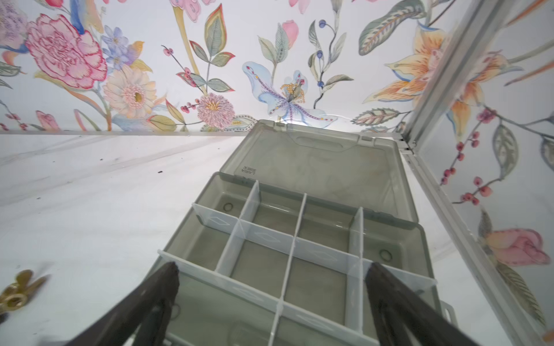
the spot at column 242, row 314-the spot at column 461, row 135 closer to camera:
the spot at column 242, row 314
the spot at column 112, row 111 depth beyond the spot at column 237, row 47:
10 cm
the spot at column 106, row 65 depth:
40 cm
the spot at column 283, row 107 camera range:
46 cm
depth of the spot at column 469, row 263:
26 cm
the spot at column 237, row 47–the spot at column 106, row 65 distance:
28 cm
